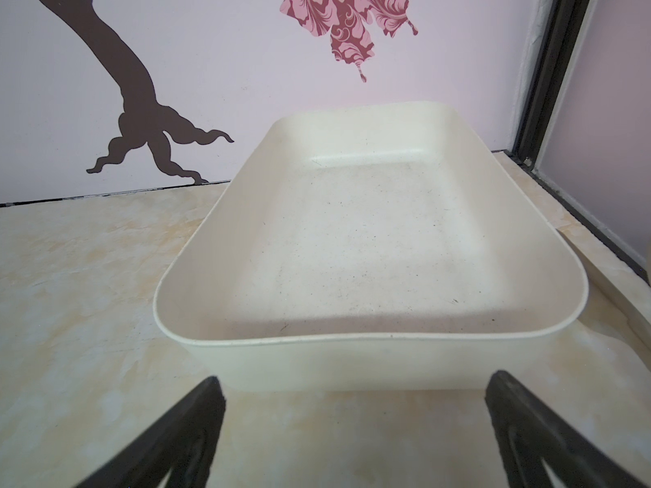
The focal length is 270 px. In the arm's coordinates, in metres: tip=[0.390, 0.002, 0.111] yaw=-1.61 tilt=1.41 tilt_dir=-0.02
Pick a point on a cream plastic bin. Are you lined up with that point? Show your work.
Cream plastic bin: at (373, 265)
Going straight down, the gripper lands at: (370, 482)
Offset right in the picture ≈ 0.011 m
Offset up in the picture ≈ 0.157 m
Picture right, in the arm's axes = (cos(yaw), sin(yaw)) = (cos(-1.61), sin(-1.61)) = (-0.039, -0.999)
Picture up, in the arm's axes = (-sin(yaw), cos(yaw)) = (0.999, -0.039)
Move = offset right · picture right + offset up · picture up = 0.011 · (-0.039, -0.999) + 0.157 · (0.999, -0.039) = (0.156, -0.017) m
Goal = tip + move = (0.390, 0.002) + (0.156, -0.017) = (0.546, -0.015) m
Distance to move = √(0.156² + (-0.017)²) = 0.157 m
Lined up (within 0.02 m)? 0.157 ≥ 0.02, so no
